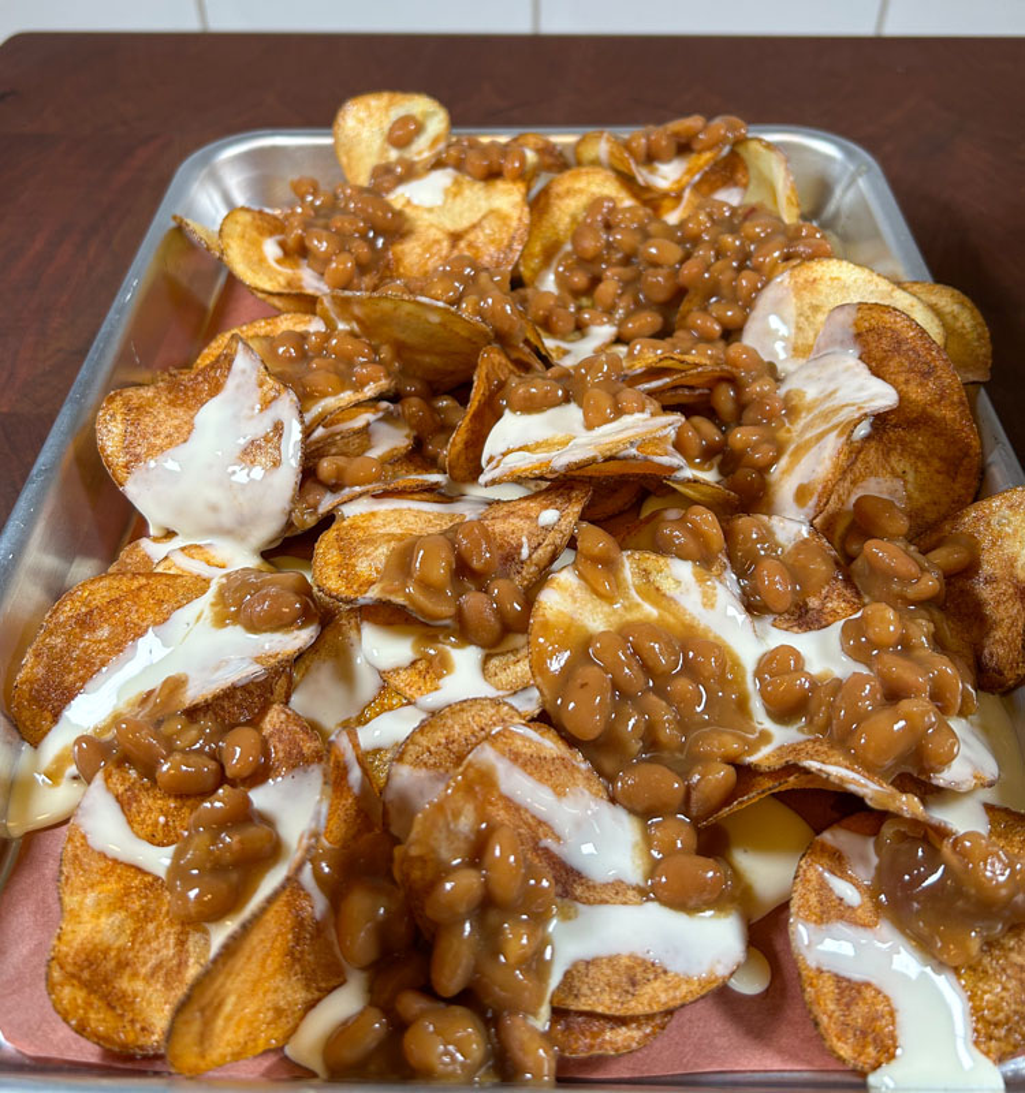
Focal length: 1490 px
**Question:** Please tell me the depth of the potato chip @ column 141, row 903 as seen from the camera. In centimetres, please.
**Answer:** That's 24.7 centimetres.

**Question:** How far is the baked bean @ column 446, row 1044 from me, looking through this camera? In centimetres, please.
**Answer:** I'd say 22.6 centimetres.

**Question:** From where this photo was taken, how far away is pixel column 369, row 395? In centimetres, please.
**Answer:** 30.9 centimetres, roughly.

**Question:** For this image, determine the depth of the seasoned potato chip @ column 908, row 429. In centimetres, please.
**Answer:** Looks like 30.0 centimetres.

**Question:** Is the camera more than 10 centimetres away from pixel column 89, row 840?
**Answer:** yes

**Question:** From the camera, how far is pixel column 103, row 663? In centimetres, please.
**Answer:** Pixel column 103, row 663 sits about 28.0 centimetres away.

